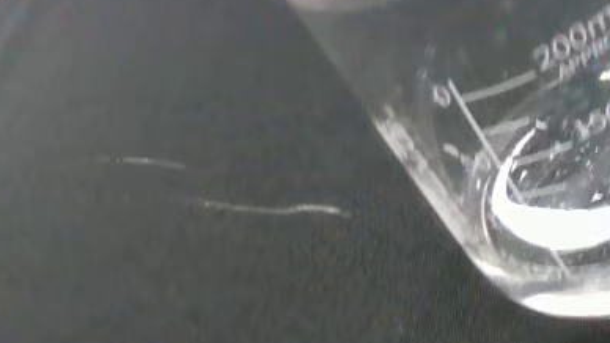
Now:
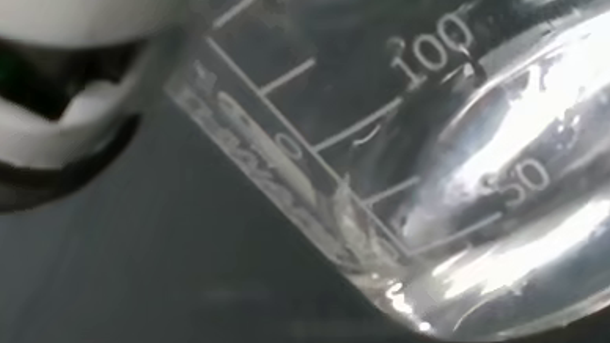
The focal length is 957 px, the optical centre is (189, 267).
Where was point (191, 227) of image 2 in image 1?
[111, 85]
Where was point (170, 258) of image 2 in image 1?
[92, 114]
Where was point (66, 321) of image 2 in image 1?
out of view
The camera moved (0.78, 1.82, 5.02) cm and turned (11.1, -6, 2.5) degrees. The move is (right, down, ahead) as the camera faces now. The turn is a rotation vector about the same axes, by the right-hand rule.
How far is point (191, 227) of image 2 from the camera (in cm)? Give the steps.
Match in image 1: (111, 85)
Lens distortion: small
Corrected for the turn = (111, 85) rotated by (-11.1, 6, -2.5) degrees = (208, 274)
Parallax in y = 274 - 227 = 47 px
Pixels from centre = 274 - 267 = 7 px
Depth = (focal length * move down - pixels from centre * move ahead) / parallax = (957 * 1.82 - 7 * 5.02) / 47 = (1741.74 - 35.14) / 47 = 1706.6 / 47 = 36.3 cm
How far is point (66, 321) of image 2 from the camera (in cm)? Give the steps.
Match in image 1: out of view, so can't triangulate
Depth ~ 39.1 cm
